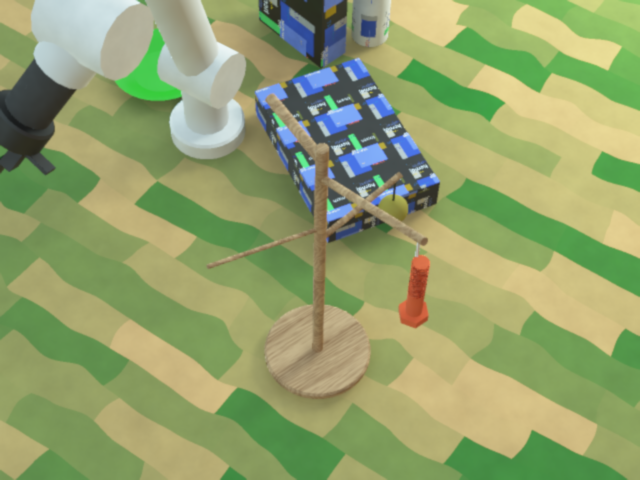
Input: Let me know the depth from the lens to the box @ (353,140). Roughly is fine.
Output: 1.8m
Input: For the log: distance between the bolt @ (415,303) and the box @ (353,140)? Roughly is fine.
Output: 0.6m
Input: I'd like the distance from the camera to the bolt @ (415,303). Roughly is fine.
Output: 1.3m
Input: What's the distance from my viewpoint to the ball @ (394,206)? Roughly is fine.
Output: 1.5m
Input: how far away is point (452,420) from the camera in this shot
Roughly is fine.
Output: 1.6m
